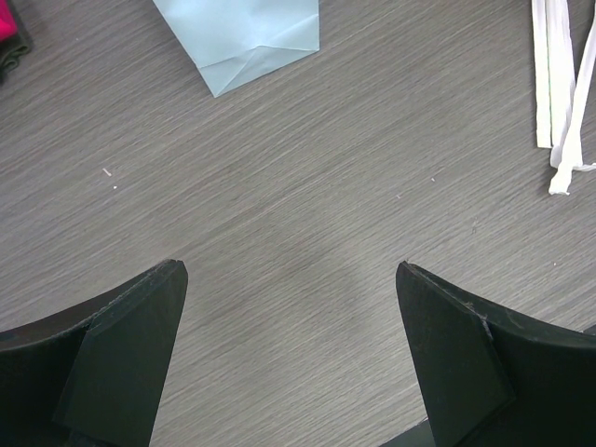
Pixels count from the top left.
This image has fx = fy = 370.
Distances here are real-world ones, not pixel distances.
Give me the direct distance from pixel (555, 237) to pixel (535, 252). approx 22mm
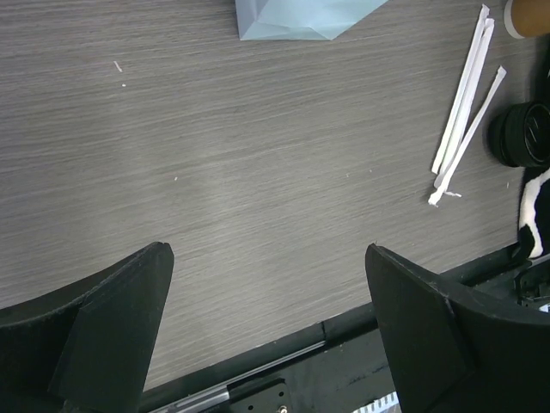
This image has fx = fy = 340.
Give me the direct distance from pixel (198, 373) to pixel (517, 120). approx 522mm
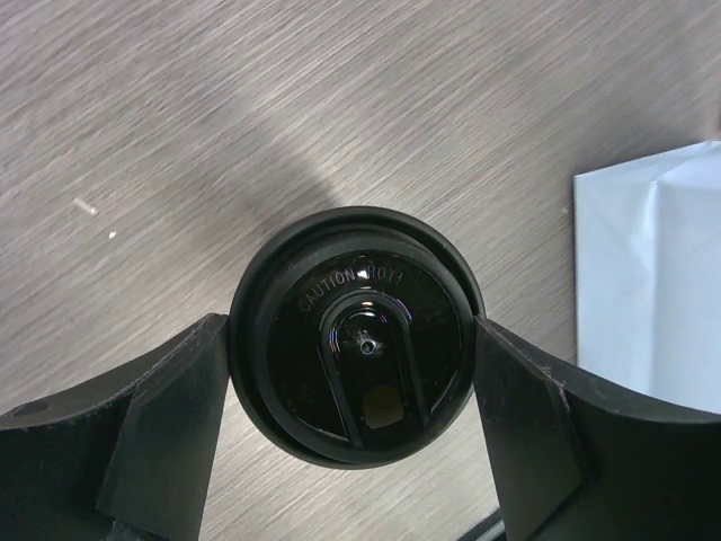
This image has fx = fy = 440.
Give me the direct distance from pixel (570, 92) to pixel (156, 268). approx 260mm
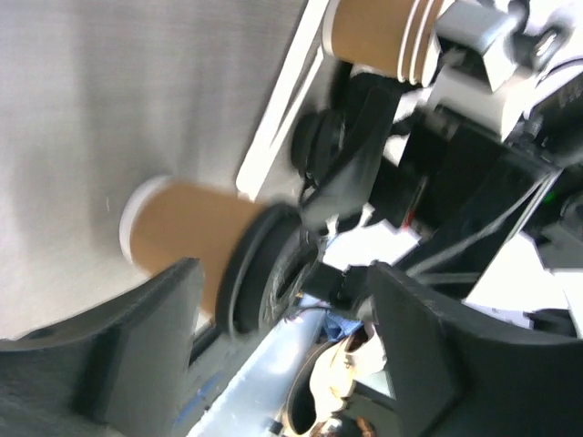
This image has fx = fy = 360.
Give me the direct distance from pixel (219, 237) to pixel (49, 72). approx 104mm
